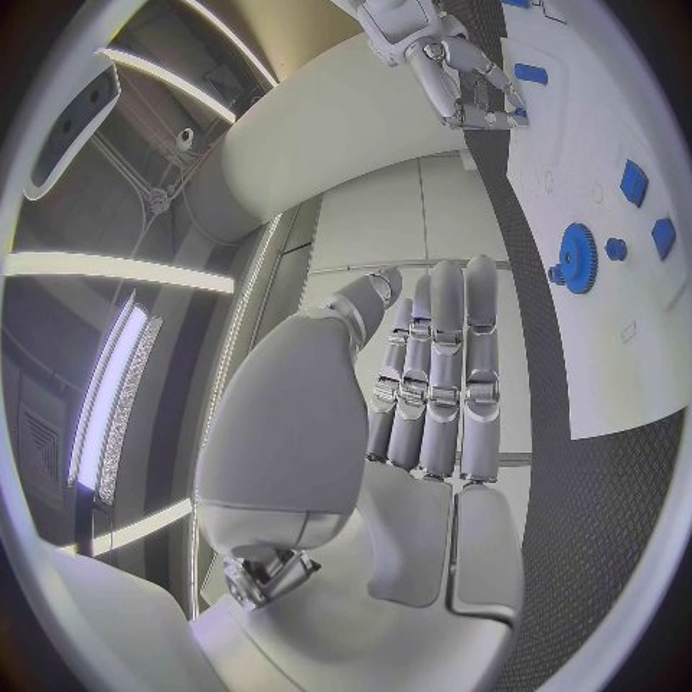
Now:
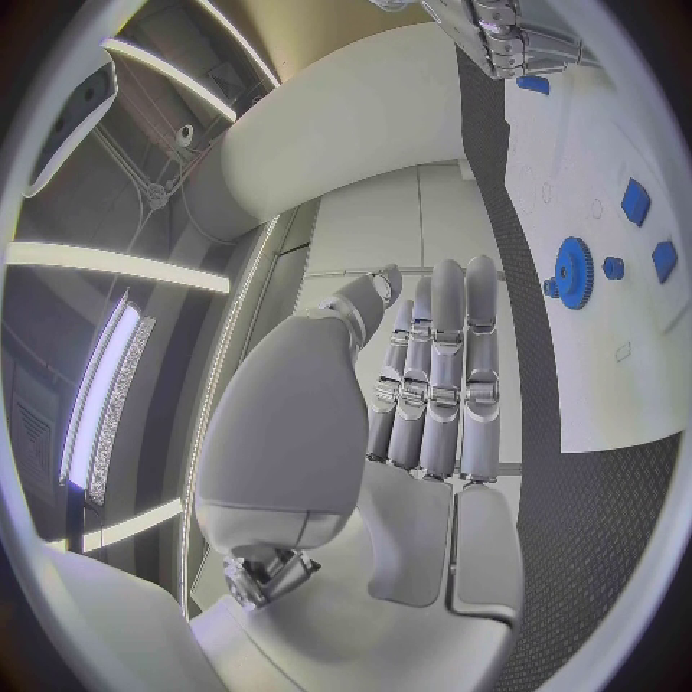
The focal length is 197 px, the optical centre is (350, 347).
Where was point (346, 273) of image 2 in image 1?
[350, 269]
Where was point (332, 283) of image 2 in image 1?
[335, 279]
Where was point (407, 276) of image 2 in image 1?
[410, 270]
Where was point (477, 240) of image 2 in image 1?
[481, 230]
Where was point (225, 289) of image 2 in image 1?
[230, 289]
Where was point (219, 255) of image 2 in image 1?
[223, 256]
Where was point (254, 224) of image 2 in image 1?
[257, 224]
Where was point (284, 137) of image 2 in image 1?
[284, 136]
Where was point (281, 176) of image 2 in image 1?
[283, 175]
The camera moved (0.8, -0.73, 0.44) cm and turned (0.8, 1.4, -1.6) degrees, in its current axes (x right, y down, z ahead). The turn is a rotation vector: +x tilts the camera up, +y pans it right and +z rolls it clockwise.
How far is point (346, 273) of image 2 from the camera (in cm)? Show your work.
Same point in image 1: (350, 269)
Lens distortion: too large to triangulate
Estimated depth ≈ 122.1 cm
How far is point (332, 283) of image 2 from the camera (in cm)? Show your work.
Same point in image 1: (335, 279)
Lens distortion: too large to triangulate
Estimated depth ≈ 123.2 cm
